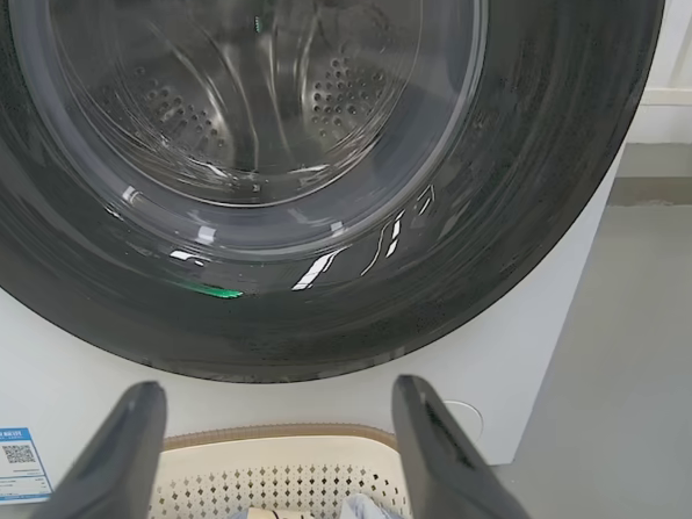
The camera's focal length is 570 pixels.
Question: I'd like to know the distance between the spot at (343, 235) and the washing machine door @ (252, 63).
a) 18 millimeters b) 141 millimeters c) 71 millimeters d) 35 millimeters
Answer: b)

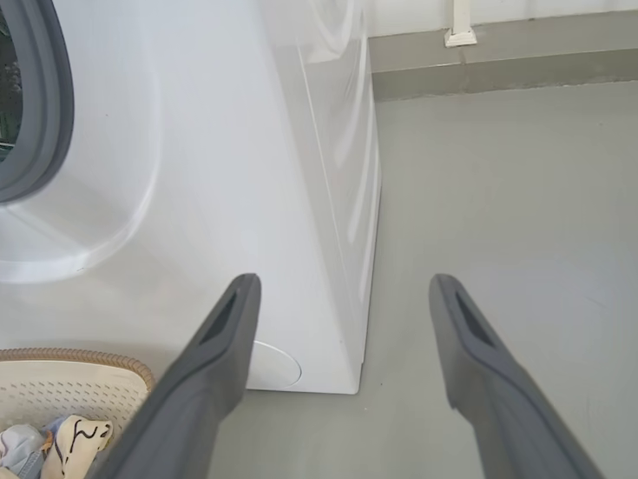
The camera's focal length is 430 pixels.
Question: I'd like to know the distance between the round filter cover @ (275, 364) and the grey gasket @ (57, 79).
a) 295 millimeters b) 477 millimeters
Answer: a)

